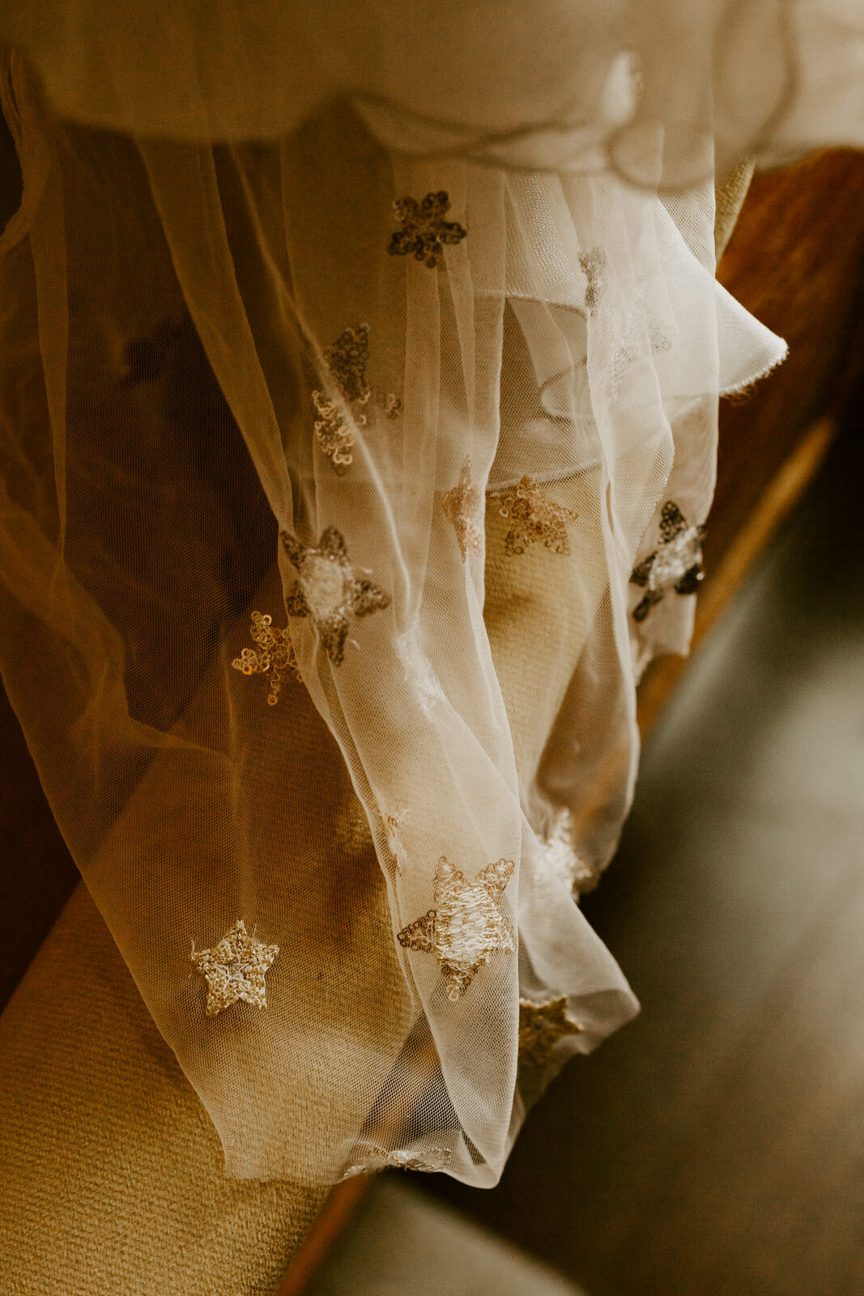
Question: length the sequin star located at <329, 589> please
Answer: 0.04 m

